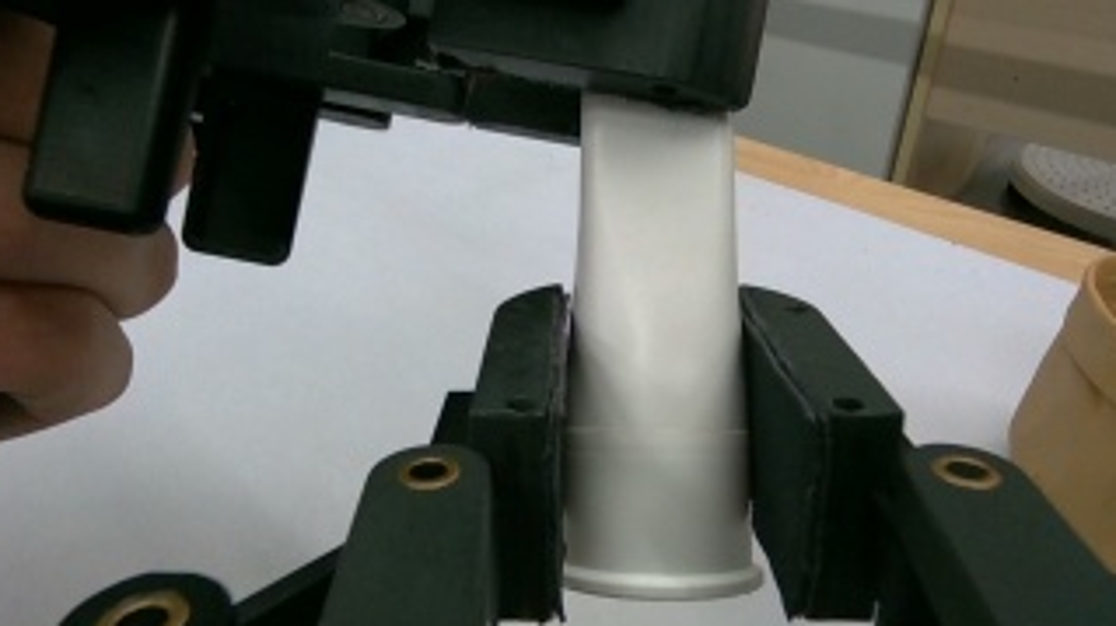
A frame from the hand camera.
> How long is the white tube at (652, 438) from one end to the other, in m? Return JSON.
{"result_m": 0.053}
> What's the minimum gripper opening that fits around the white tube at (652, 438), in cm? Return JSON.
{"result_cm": 1.9}
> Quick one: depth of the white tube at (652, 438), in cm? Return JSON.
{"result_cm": 8.3}
